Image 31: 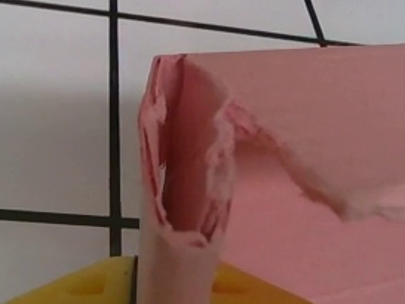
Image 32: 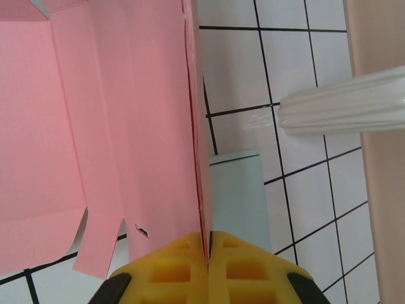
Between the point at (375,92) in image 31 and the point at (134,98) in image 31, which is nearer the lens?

the point at (375,92) in image 31

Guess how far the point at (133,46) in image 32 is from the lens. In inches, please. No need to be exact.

5 inches

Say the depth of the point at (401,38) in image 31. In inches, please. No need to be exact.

12 inches

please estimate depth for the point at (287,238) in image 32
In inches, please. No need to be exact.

14 inches

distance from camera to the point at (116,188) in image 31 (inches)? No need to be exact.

8 inches

